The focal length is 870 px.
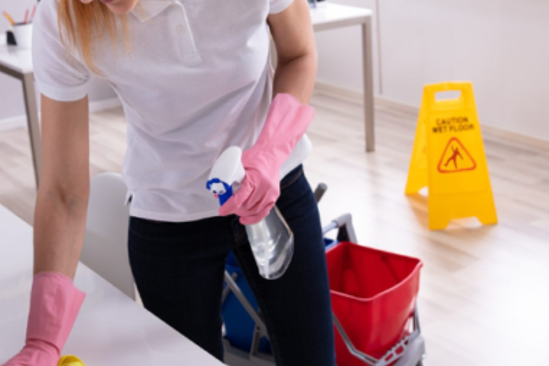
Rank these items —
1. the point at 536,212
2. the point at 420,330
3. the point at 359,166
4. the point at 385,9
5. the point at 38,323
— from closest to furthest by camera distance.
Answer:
the point at 38,323 → the point at 420,330 → the point at 536,212 → the point at 359,166 → the point at 385,9

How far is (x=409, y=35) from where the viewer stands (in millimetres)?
4866

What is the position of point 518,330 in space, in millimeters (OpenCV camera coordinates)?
(753, 459, 2667)

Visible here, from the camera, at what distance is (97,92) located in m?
5.51

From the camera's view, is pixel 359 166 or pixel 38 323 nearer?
pixel 38 323

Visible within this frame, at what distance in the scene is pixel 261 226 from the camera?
1.41 m

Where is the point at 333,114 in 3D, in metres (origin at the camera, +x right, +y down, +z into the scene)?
(0.35, -0.40, 5.09)

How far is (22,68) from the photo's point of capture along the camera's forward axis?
3.50 meters

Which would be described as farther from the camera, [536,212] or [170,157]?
[536,212]

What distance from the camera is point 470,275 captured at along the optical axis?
3.03 m

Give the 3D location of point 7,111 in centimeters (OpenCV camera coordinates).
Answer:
(-154, -42, 529)

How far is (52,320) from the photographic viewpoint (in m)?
1.32

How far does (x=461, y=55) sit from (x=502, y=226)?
4.72ft

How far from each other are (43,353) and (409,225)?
2362 millimetres

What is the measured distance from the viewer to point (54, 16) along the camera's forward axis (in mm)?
1315

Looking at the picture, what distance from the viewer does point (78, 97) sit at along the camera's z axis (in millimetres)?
1361

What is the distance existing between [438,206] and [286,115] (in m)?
2.12

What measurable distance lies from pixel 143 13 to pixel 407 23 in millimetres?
3730

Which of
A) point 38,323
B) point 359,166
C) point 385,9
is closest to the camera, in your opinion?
point 38,323

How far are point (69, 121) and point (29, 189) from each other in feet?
9.80

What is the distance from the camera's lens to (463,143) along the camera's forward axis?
341 centimetres

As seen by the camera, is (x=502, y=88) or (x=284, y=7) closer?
(x=284, y=7)

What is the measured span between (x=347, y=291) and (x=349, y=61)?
10.3 ft
